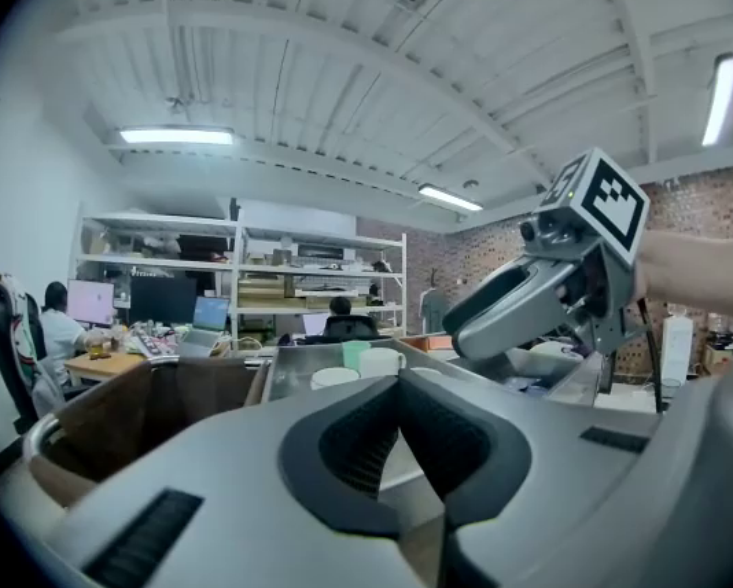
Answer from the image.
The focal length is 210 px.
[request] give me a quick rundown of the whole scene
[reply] A gripper is in the foreground, facing a metal tray with some cups in it, next to a brown fabric-lined bin. A second gripper comes in from the right with an arm behind it. Behind that is a workspace with desks, screens, white shelving and people sitting down, under a white ceiling with strip lights.
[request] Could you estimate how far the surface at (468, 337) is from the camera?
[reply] Approximately 11 centimeters
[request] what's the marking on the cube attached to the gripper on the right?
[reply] black and white square fiducial-style pattern
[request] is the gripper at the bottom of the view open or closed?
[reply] partly open, tips nearly together
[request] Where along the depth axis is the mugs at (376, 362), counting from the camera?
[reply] Approximately 39 centimeters
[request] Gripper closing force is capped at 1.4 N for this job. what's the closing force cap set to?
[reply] 1.4 N
